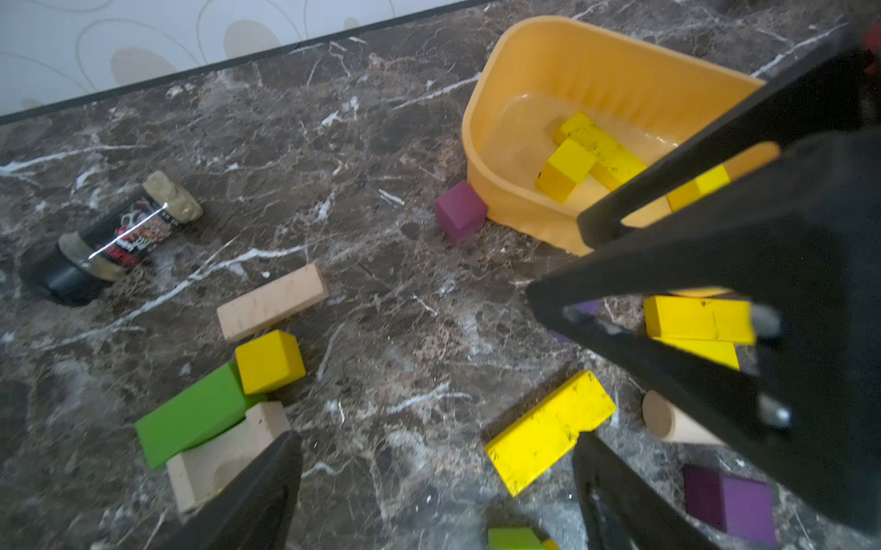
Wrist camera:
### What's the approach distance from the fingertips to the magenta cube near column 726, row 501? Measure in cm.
approximately 4.3 centimetres

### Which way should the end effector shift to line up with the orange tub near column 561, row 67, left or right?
right

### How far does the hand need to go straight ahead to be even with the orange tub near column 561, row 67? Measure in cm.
approximately 26.1 centimetres

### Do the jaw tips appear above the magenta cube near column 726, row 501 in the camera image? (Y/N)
Y

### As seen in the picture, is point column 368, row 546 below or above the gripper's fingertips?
below

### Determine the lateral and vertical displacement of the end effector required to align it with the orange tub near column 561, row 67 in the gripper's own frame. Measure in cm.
right by 11.1 centimetres and up by 11.7 centimetres

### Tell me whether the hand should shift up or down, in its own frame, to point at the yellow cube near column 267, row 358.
down

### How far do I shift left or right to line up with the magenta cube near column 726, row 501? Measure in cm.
right by 17.1 centimetres

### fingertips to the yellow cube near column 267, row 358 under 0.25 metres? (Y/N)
Y

